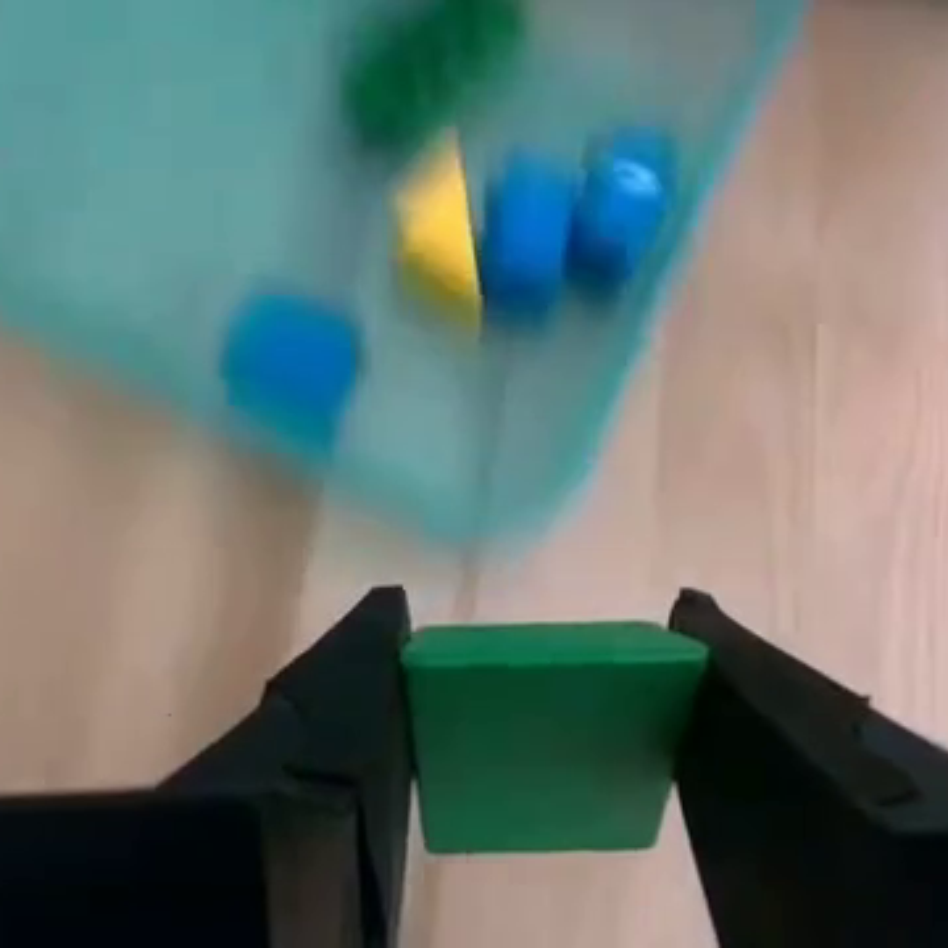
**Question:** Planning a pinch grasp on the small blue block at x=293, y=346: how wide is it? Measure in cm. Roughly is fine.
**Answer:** 4 cm

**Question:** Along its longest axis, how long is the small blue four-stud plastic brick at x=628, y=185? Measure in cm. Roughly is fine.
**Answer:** 5 cm

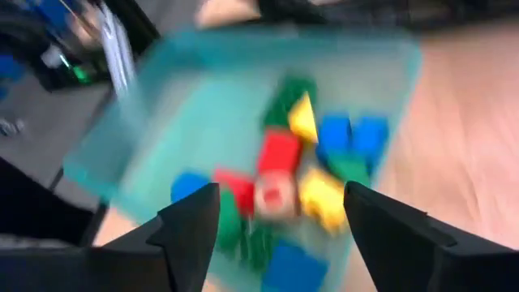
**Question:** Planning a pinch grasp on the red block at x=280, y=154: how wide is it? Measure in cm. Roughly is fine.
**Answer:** 3 cm

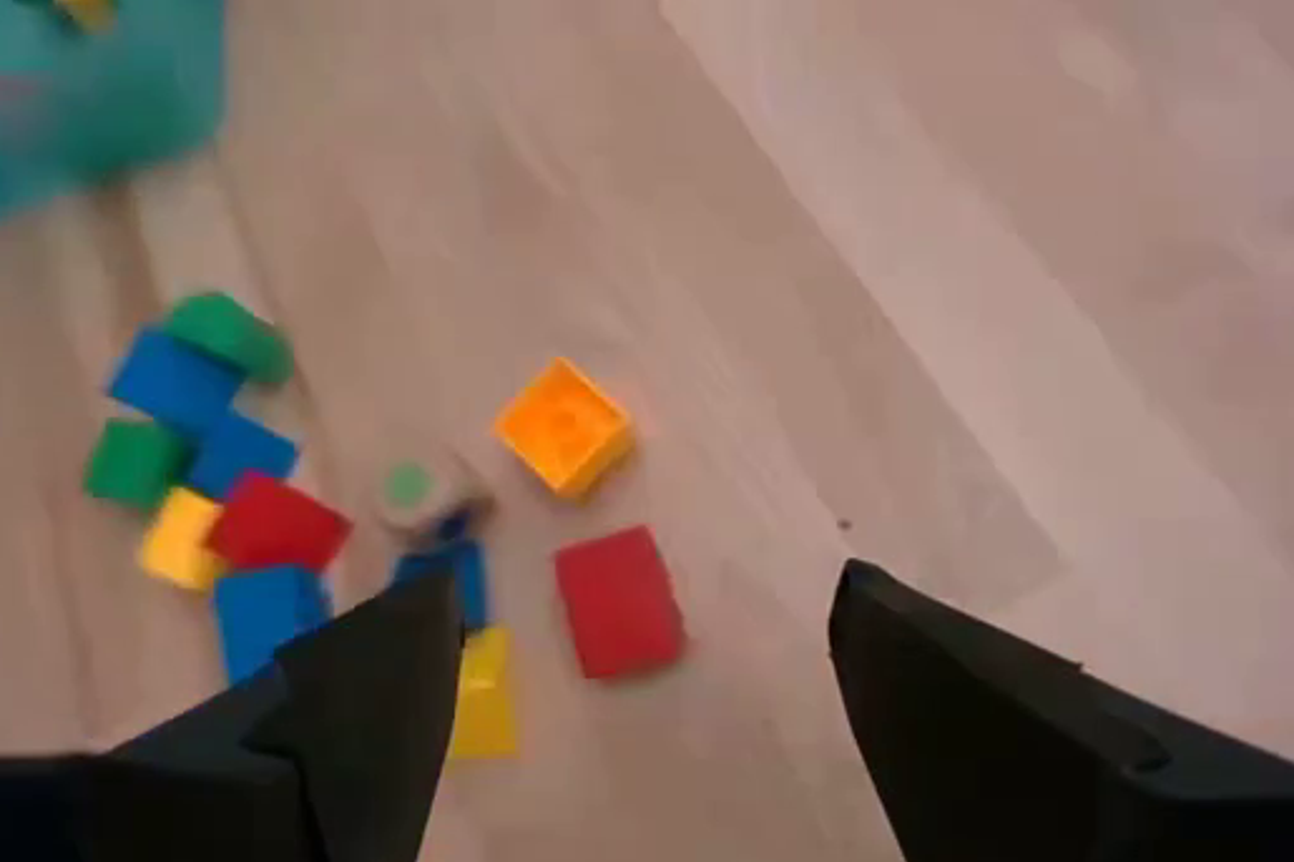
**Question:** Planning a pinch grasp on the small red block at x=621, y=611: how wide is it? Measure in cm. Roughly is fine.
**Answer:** 3 cm

